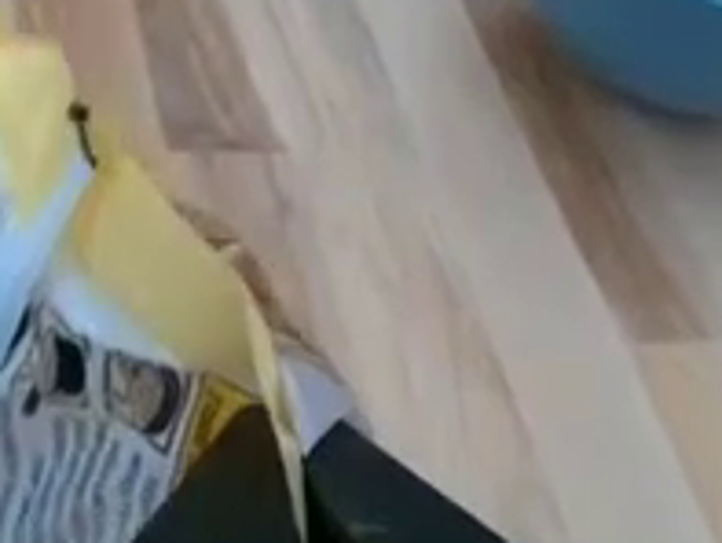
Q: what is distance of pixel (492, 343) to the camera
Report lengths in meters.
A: About 0.373 m.
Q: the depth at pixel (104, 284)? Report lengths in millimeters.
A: About 119 mm.
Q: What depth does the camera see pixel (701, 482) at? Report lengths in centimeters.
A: About 36.1 cm.
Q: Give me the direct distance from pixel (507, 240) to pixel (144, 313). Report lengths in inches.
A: About 11.6 in.
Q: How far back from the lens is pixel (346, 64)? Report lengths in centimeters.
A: About 44.0 cm.
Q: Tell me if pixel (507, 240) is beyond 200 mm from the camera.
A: Yep.
